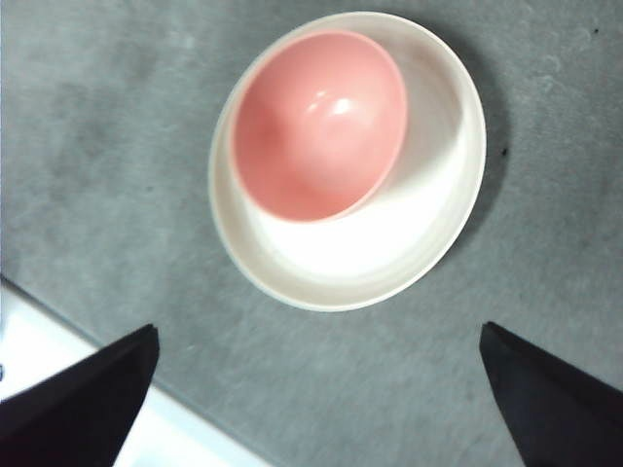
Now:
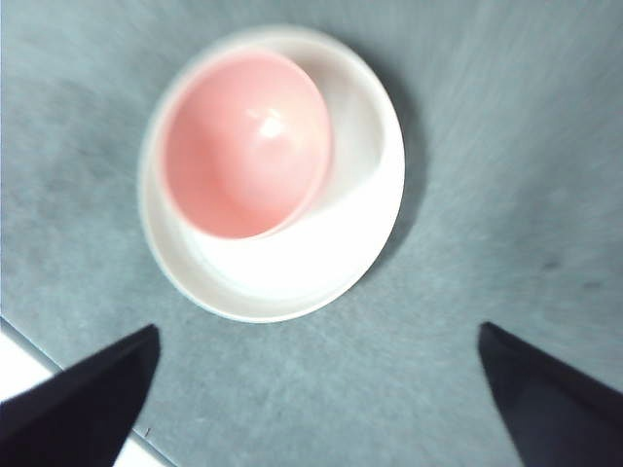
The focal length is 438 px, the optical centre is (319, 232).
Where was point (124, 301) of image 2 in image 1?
[121, 257]
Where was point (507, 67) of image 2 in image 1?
out of view
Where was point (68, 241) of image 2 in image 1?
[74, 216]
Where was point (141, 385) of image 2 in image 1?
on the gripper
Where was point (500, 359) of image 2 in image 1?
on the gripper
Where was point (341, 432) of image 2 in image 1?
[305, 333]
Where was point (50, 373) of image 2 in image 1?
[69, 333]
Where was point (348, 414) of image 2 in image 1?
[309, 316]
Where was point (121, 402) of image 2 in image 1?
on the gripper
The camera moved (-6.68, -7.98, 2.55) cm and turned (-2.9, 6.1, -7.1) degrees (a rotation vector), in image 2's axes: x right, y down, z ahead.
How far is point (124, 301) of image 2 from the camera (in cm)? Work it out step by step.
Match in image 1: (121, 257)
Lens distortion: small
Without the rotation = (121, 257) rotated by (2.9, -6.1, 7.1) degrees = (62, 207)
Shift in y = 207 − 301 = -94 px
Pixels from centre = 207 − 232 = -25 px
Depth = (focal length × move down − pixels from centre × move ahead) / shift = (438 × (-7.98) − (-25) × 2.55) / (-94) = (-3495.24 − (-63.75)) / (-94) = -3431.49 / (-94) = 36.5 cm
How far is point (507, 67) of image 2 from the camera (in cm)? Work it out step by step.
Match in image 1: out of view, so can't triangulate
Depth by eye ≈ 27.8 cm
